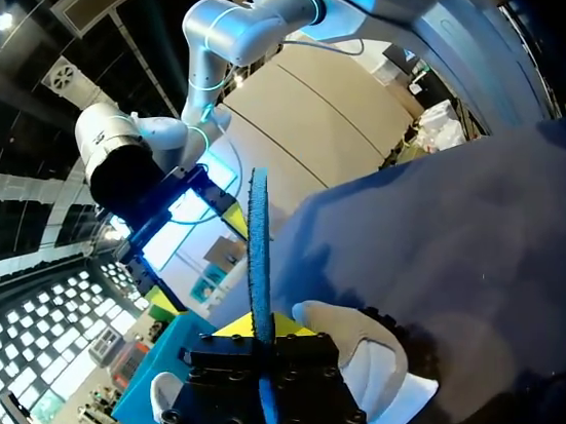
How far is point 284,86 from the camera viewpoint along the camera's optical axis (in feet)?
6.998

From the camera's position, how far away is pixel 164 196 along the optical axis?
0.194 m

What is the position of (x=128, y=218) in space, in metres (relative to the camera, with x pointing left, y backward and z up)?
(0.154, -0.179, -0.003)

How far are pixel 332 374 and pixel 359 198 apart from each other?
46.9cm

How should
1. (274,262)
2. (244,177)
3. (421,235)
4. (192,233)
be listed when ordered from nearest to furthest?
(421,235) < (274,262) < (192,233) < (244,177)

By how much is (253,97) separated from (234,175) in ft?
3.188

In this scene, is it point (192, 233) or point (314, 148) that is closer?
point (192, 233)

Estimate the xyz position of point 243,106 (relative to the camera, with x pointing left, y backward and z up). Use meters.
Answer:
(0.387, -2.070, 1.121)

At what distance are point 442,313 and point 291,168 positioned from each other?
2.124 meters

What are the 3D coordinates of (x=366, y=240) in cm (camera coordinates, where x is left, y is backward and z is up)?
(-13.9, -34.2, -4.6)

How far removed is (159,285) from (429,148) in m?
2.322

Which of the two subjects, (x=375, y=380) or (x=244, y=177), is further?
(x=244, y=177)

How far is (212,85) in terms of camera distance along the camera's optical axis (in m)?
0.452

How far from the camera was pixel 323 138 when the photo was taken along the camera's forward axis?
2247mm

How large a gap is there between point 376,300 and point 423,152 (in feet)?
7.462

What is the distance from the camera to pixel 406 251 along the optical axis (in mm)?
241

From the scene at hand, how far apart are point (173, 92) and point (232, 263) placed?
5394 millimetres

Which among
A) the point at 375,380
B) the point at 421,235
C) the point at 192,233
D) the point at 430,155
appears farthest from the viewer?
the point at 192,233

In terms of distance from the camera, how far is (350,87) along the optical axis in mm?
2270

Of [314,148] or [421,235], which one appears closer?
[421,235]

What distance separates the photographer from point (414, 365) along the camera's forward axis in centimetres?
12.0

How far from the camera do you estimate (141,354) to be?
204.4 cm

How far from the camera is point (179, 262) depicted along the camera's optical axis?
1.723 meters
